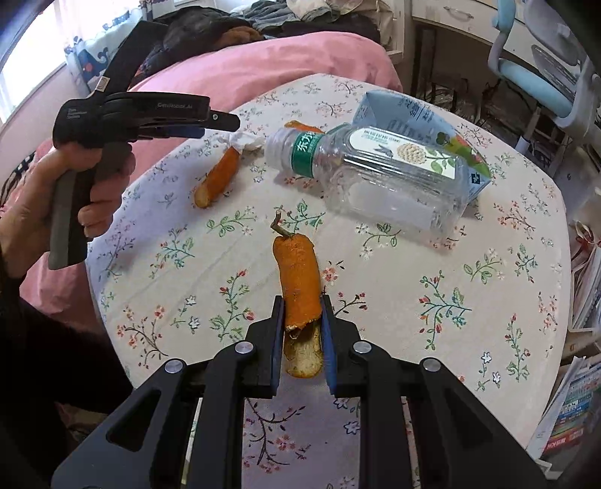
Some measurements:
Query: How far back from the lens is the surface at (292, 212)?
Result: approx. 7.3 inches
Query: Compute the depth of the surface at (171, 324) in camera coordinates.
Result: approx. 5.5 inches
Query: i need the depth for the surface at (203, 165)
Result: approx. 9.2 inches
